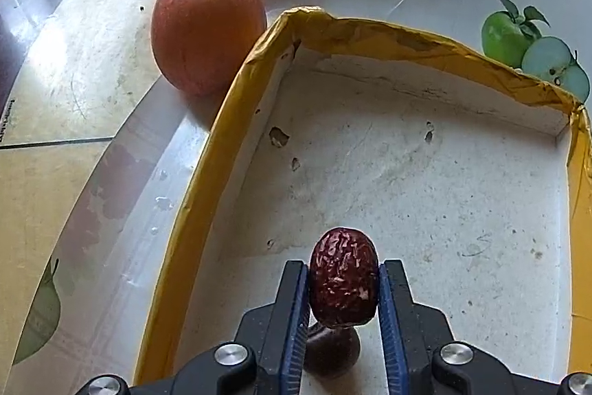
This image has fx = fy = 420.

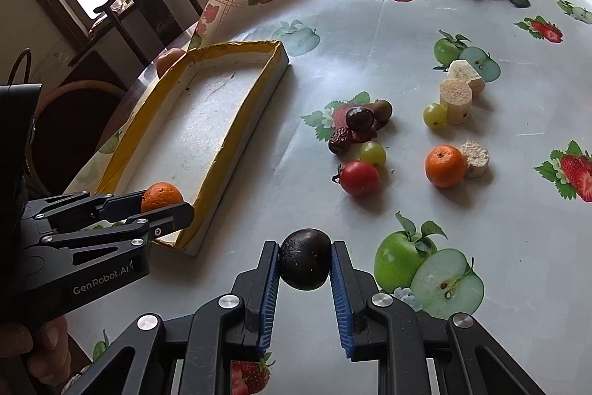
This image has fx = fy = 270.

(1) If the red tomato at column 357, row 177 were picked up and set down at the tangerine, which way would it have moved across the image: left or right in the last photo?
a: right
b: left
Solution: a
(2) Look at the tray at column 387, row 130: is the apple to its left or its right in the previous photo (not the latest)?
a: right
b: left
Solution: b
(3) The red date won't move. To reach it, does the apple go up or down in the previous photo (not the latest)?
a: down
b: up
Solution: a
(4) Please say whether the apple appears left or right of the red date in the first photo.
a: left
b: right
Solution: a
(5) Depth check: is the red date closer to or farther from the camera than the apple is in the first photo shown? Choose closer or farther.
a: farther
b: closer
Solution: b
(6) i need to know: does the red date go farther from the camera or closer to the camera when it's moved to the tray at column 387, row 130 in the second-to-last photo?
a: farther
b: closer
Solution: a
